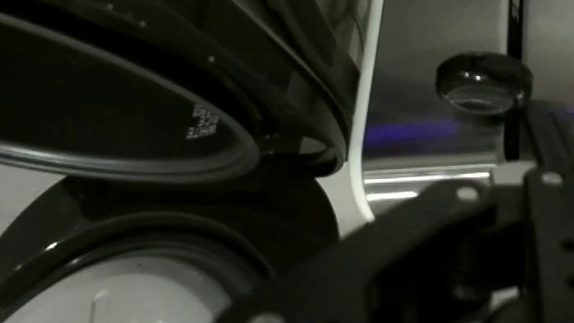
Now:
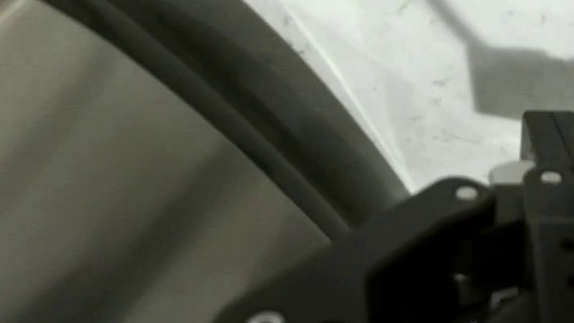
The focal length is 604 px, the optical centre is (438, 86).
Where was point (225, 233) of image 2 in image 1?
out of view
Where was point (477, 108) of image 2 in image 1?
out of view
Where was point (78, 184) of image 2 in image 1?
out of view
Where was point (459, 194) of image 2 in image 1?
on the gripper
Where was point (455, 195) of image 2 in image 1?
on the gripper
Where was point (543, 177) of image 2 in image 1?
on the gripper
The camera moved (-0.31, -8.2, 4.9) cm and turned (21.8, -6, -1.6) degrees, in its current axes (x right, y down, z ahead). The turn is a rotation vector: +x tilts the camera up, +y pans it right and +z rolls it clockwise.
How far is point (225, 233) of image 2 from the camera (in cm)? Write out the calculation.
Match in image 1: out of view, so can't triangulate
Estimated depth ≈ 16.1 cm
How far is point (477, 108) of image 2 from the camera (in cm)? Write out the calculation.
Match in image 1: out of view, so can't triangulate
Estimated depth ≈ 21.1 cm
